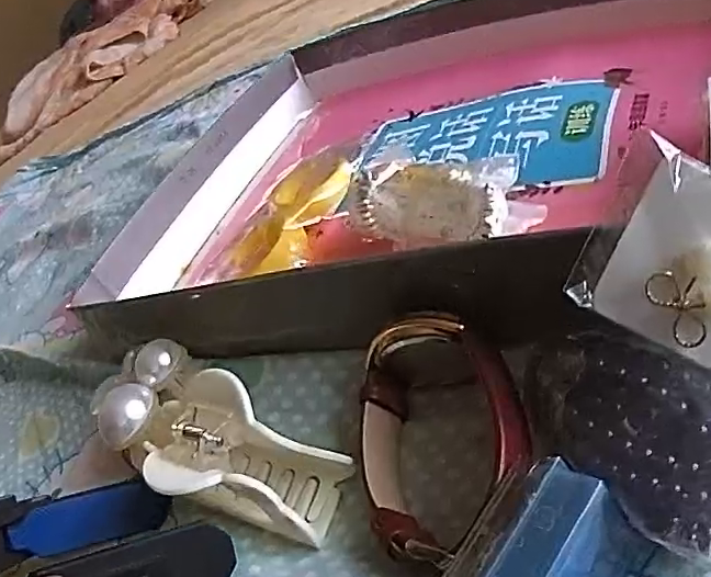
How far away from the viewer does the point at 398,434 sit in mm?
194

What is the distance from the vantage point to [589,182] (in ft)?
0.745

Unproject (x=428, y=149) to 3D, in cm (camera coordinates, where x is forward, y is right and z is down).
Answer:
(29.0, 2.9, -6.1)

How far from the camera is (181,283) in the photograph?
318mm

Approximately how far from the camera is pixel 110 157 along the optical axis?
587mm

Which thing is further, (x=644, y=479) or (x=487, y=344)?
(x=487, y=344)

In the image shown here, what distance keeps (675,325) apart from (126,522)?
0.183 metres

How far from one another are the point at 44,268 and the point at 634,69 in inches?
16.15

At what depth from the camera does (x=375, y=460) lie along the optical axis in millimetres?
186

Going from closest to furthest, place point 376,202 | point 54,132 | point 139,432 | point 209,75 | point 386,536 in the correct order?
1. point 386,536
2. point 139,432
3. point 376,202
4. point 209,75
5. point 54,132

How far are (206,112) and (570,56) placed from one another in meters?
0.311

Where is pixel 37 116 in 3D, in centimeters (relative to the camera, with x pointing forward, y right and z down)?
(111.4, -58.9, -33.4)

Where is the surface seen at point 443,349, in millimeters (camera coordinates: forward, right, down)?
(184, 24, 17)

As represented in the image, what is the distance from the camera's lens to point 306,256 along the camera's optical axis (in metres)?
0.263

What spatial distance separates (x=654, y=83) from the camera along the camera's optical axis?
263 mm

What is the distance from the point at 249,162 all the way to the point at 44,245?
225 millimetres

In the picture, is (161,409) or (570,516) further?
(161,409)

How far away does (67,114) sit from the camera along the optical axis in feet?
3.519

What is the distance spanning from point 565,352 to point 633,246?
32 mm

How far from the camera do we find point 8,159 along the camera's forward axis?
110.8 cm

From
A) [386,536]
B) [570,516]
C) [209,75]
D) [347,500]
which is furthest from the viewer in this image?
[209,75]

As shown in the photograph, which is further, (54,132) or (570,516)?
(54,132)

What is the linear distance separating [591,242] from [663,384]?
36mm
